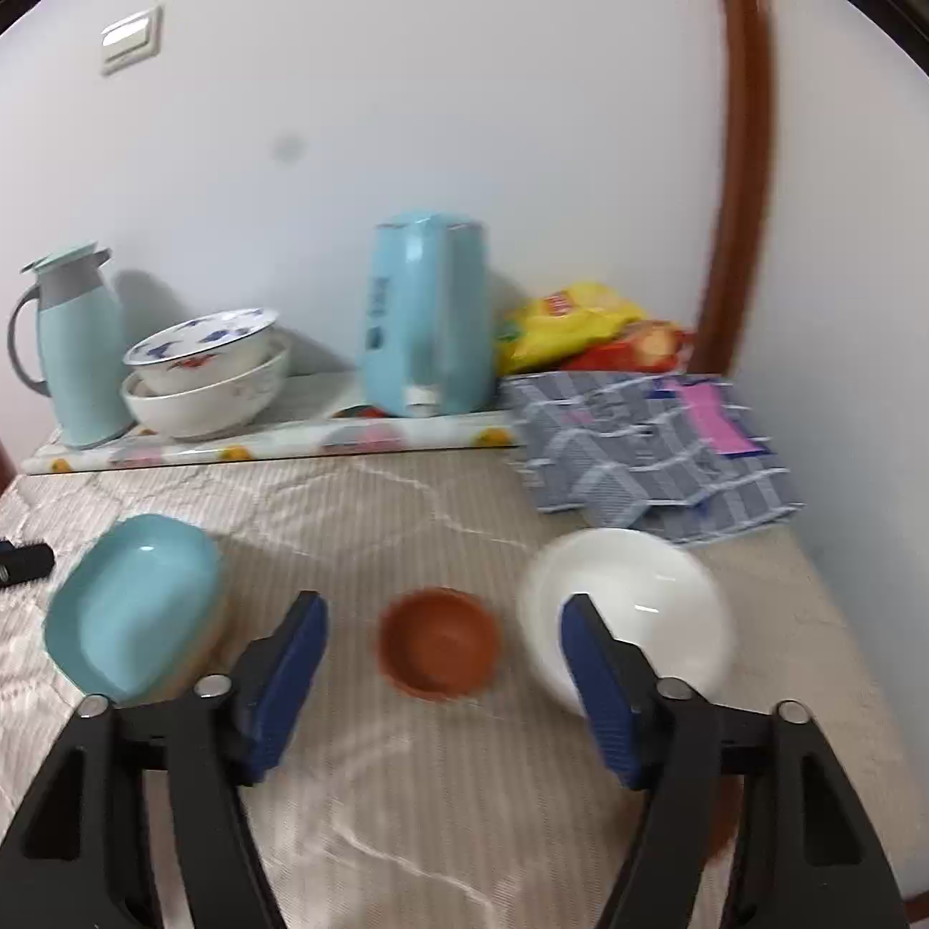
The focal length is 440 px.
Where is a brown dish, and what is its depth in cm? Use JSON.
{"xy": [436, 637], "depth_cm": 25.7}
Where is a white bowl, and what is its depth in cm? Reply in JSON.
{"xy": [655, 598], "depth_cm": 25.0}
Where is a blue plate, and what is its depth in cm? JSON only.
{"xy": [135, 604], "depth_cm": 25.6}
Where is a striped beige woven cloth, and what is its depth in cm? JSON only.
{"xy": [401, 811], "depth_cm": 18.4}
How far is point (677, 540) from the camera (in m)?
0.33
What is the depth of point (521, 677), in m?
0.25
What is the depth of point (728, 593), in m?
0.29
